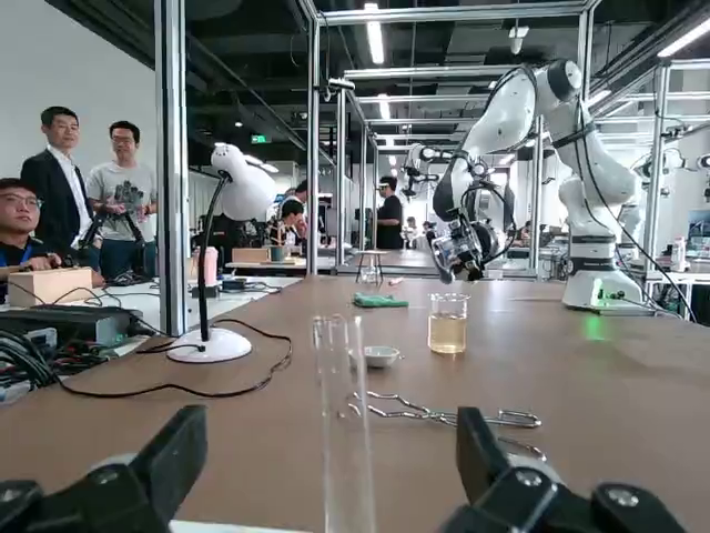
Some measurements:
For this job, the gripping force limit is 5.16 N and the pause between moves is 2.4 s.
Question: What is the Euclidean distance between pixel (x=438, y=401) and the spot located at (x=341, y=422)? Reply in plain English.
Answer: Somewhere around 6.9 in.

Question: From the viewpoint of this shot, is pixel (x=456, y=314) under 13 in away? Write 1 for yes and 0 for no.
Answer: 0

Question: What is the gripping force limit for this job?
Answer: The gripping force limit is 5.16 N.

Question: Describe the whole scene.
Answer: A brown table holds a clear tube, a beaker of pale yellow liquid, a small dish, metal tongs and a green cloth, with dark gripper fingers in the foreground. A white robot arm stands at the right of the table, and a white device on a black flexible stem stands at the left. Behind it is a large room with metal frames, more robot equipment and several people.

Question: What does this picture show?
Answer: It shows a robot workspace with simple lab items on a brown table, a white robot arm beside them and people in the background.

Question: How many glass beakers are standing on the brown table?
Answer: There is one glass beaker on the brown table.

